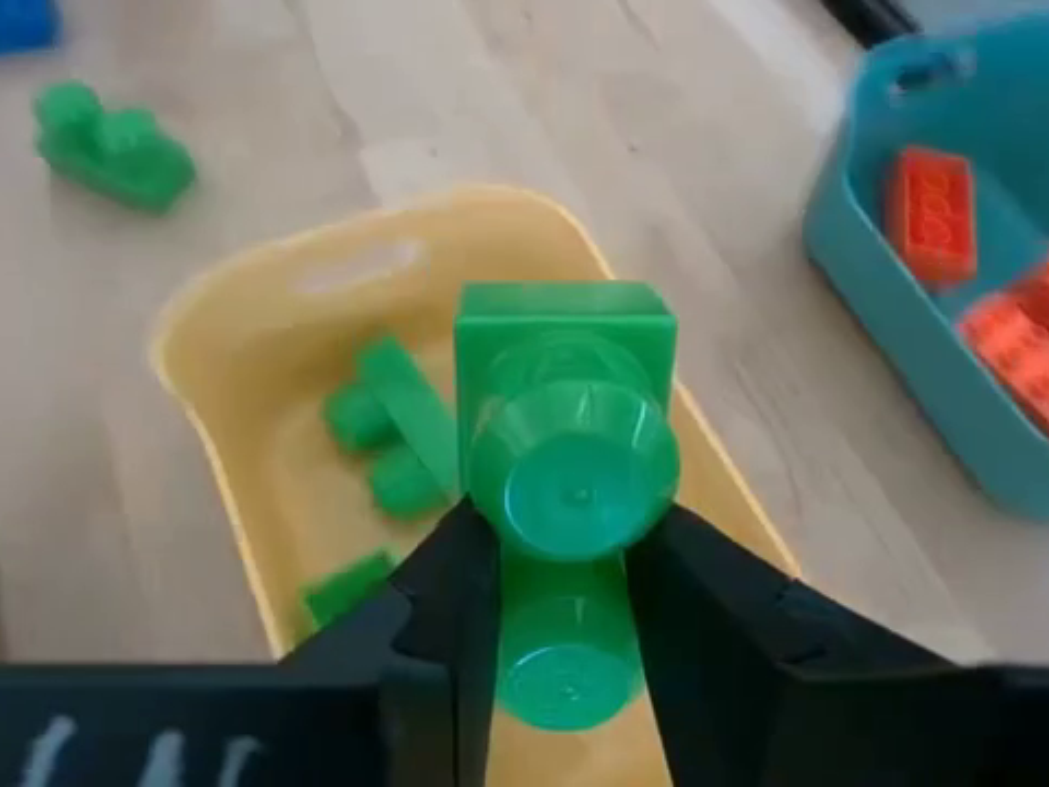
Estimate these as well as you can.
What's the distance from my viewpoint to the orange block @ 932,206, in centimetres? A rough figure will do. 32 cm
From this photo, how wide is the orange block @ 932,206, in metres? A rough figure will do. 0.04 m
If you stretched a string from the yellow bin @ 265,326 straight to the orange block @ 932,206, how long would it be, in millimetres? 297 mm
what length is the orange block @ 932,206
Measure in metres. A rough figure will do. 0.07 m
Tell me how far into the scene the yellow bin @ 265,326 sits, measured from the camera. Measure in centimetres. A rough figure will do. 24 cm
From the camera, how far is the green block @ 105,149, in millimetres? 299 mm
